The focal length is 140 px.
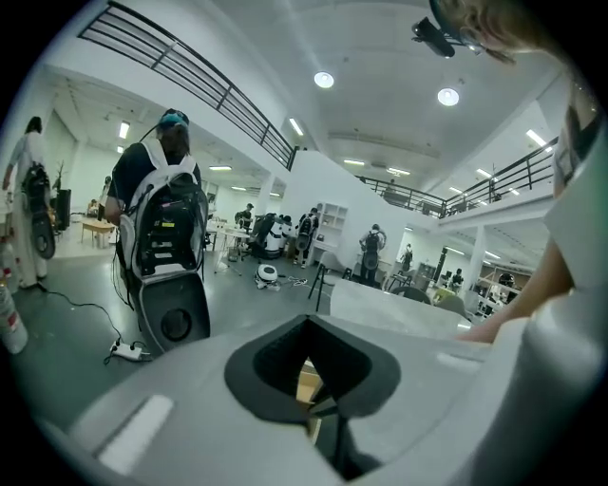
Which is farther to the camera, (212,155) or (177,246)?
(212,155)

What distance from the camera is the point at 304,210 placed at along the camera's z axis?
4.39 m

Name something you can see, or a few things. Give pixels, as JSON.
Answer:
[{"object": "black balcony railing", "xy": [189, 71]}]

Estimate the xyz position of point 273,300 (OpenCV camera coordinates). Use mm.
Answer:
(-448, 748, 1854)

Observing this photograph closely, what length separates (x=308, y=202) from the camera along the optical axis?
4353mm

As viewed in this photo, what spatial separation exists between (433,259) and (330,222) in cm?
487.0

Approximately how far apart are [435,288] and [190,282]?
7745mm

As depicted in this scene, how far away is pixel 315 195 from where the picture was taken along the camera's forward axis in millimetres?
4267

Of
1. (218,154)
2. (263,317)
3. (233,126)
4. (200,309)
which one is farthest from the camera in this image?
(218,154)

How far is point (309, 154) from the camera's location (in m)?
4.36

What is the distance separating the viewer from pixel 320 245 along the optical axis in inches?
163.98

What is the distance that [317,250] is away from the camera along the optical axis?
166.93 inches

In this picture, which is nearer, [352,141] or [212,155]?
[212,155]

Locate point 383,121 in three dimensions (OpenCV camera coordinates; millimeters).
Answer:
(2897, -4655, 4022)

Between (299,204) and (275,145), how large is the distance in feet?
6.43

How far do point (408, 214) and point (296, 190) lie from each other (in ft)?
13.76

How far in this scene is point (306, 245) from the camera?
147.24 inches

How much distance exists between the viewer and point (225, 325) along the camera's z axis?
45.07 inches
